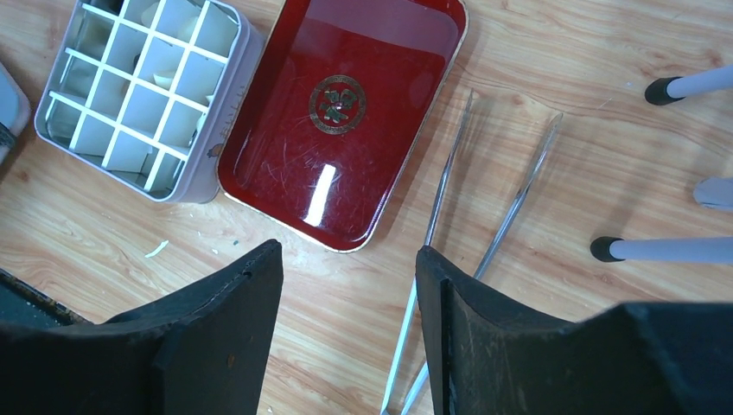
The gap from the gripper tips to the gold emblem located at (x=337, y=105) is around 22.4 cm.
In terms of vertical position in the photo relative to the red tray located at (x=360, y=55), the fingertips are further down.
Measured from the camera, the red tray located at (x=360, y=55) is 34.1 cm away.
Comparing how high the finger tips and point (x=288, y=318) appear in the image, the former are higher.
